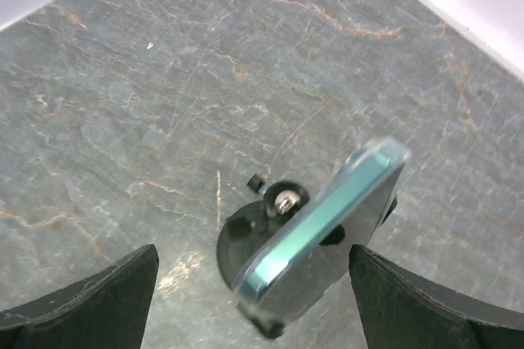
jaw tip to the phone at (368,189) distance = 5.7 centimeters
